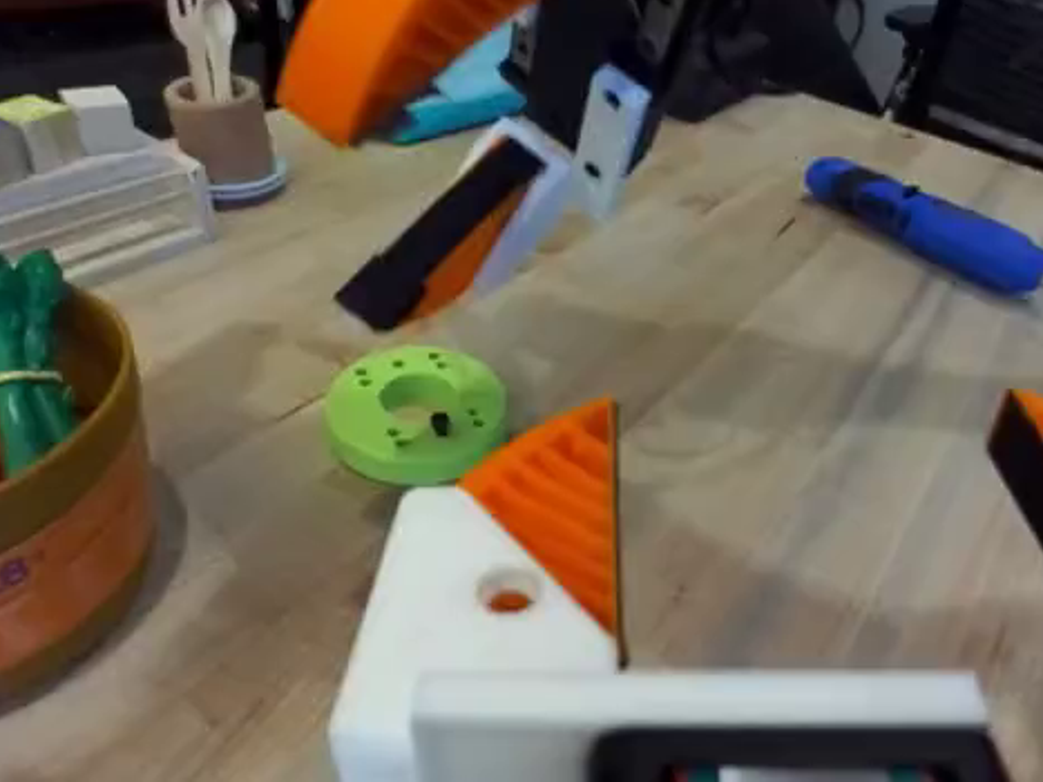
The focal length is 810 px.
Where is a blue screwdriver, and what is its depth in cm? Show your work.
Position in the image: (930, 220)
Edge pixels: (923, 257), (951, 201)
Size in the image = √((951 - 923)² + (257 - 201)²) = 63 px
Real size ≈ 4.5 cm
Depth = focal length · real size / size in the image = 810 · 4.5 / 63 = 57.9 cm
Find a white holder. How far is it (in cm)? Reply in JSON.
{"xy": [70, 220], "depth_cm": 45.9}
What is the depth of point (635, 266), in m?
0.569
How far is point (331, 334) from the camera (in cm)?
46.0
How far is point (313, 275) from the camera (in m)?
0.505
